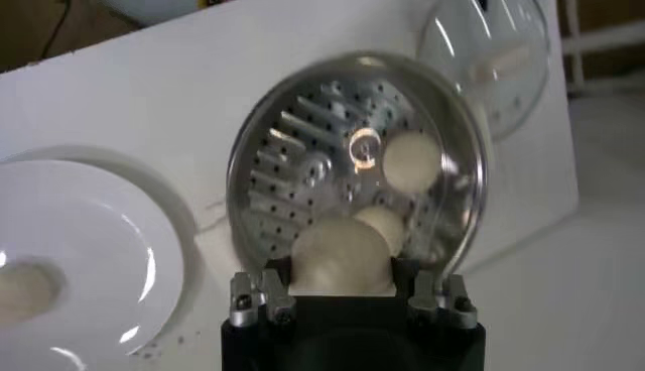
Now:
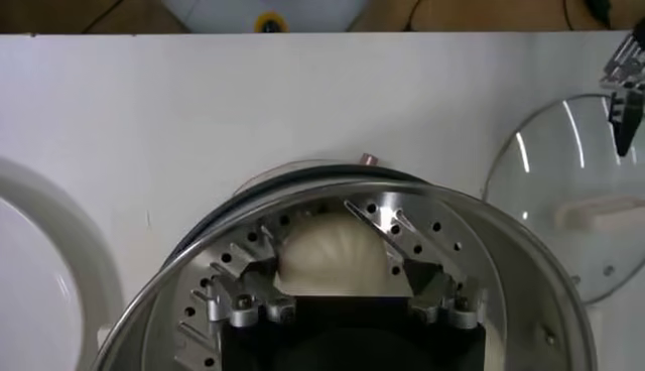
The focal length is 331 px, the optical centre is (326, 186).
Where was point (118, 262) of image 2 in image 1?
[182, 197]
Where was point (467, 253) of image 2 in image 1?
[404, 103]
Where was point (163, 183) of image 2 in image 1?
[194, 133]
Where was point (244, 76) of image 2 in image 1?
[224, 39]
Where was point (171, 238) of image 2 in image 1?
[212, 170]
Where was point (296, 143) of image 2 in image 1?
[276, 77]
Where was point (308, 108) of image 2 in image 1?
[276, 49]
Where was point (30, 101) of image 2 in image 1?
[85, 100]
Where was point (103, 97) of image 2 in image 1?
[132, 83]
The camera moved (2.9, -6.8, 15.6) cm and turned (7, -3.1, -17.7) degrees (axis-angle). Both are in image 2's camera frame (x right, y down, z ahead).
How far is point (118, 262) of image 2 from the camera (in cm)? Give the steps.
Same point in image 1: (182, 197)
Lens distortion: small
Without the rotation = (182, 197) rotated by (-7, 3.1, 17.7) degrees = (199, 195)
Parallax in x = 199 − 118 = 81 px
Pixels from centre = 199 − 326 = -127 px
Depth = (focal length × move right − pixels from centre × move ahead) / parallax = (331 × 2.9 − (-127) × 15.6) / 81 = (959.9 − (-1981.2)) / 81 = 2941.1 / 81 = 36.3 cm
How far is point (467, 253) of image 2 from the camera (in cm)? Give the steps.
Same point in image 1: (404, 103)
Lens distortion: small
Without the rotation = (404, 103) rotated by (-7, 3.1, 17.7) degrees = (437, 173)
Parallax in y = 173 − 253 = -80 px
Pixels from centre = 173 − 186 = -13 px
Depth = (focal length × move down − pixels from centre × move ahead) / parallax = (331 × (-6.8) − (-13) × 15.6) / (-80) = (-2250.8 − (-202.8)) / (-80) = -2048 / (-80) = 25.6 cm
